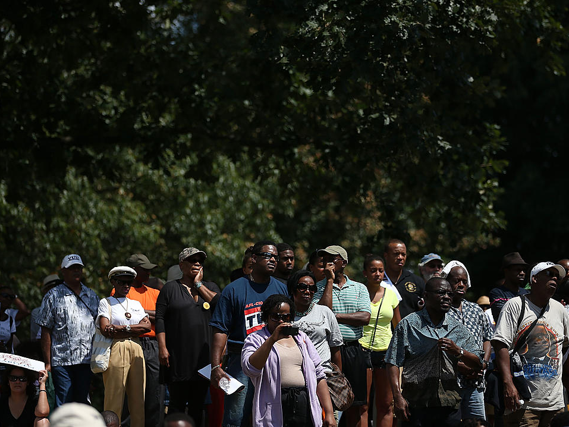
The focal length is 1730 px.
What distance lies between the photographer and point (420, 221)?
2755 centimetres

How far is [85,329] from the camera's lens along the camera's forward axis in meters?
18.0

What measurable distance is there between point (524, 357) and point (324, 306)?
1825 mm

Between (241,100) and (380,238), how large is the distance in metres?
3.19

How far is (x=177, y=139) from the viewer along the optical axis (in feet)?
92.0

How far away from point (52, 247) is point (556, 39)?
17.4 m

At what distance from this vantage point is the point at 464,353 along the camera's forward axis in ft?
45.9

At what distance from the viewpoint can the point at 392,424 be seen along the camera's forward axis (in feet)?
57.0

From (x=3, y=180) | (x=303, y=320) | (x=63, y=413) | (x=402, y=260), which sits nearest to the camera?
(x=63, y=413)

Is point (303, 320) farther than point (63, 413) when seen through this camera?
Yes

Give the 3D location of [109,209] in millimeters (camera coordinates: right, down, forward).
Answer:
(-4365, -96, 43094)

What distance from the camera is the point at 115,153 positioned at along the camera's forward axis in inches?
1687

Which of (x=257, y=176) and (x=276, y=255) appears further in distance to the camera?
(x=257, y=176)

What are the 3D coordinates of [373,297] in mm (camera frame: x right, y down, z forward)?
(909, 858, 17656)

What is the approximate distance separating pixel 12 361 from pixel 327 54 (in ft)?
25.9

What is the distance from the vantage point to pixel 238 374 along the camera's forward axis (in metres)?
14.8

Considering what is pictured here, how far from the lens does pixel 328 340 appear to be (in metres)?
15.2

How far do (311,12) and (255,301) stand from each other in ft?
22.6

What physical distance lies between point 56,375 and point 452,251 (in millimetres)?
22848

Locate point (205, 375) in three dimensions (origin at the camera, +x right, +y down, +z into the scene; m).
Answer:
(-0.69, 1.40, 15.01)

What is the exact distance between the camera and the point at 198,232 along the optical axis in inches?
1816

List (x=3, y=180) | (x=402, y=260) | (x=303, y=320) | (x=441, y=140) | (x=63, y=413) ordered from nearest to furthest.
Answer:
1. (x=63, y=413)
2. (x=303, y=320)
3. (x=402, y=260)
4. (x=441, y=140)
5. (x=3, y=180)

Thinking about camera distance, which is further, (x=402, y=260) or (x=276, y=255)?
(x=402, y=260)
